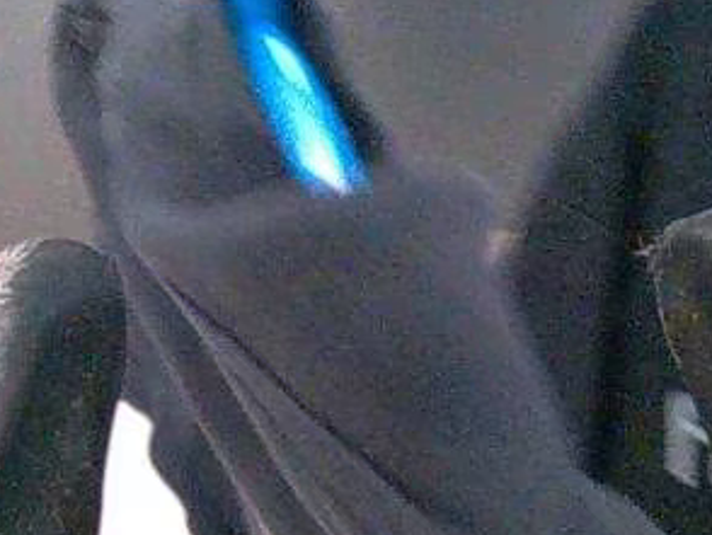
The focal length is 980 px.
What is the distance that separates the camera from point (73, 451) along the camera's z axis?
7.3 cm

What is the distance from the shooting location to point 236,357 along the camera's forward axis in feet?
0.373

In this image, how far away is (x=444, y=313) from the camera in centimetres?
10.4

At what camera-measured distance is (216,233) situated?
0.111 meters

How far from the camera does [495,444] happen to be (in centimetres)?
10.5

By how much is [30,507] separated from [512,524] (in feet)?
0.189

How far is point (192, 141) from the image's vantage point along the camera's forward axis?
0.433 ft

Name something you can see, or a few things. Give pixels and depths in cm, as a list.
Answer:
- blue hook (282, 39): 12.5 cm

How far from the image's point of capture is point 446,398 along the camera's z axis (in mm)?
103

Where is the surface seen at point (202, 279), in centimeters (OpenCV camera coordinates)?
(-1.8, 0.1, 11.3)

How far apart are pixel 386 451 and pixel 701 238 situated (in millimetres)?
39

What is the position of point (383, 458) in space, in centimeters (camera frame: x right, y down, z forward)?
(0.3, 2.1, 10.5)

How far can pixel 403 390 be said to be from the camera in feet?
0.339
